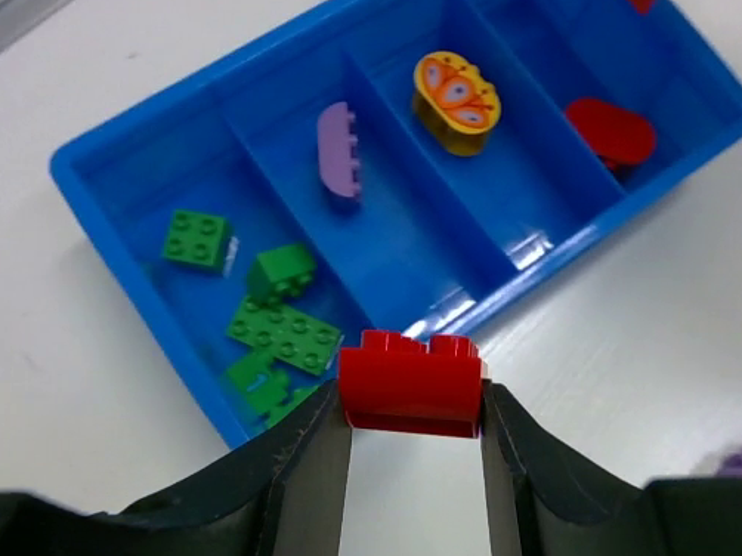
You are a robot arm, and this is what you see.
Q1. After a vertical flip (top swapped with bottom), which half of the image would the green brick at x=197, y=238 be in, right or left?
A1. left

Q2. Viewed from the camera, which direction does the green brick at x=197, y=238 move if it trades places with the glossy red lego at x=401, y=386: right or left?
A2. right

Q3. Suppose we store range-from-camera for the green brick at x=197, y=238 and the glossy red lego at x=401, y=386. Which gets the minimum of the two ranges, the glossy red lego at x=401, y=386 or the green brick at x=197, y=238?
A3. the glossy red lego

Q4. If you read the image row by row starting at the bottom edge, which of the glossy red lego at x=401, y=386 or the green brick at x=197, y=238 comes up first?
A4. the glossy red lego

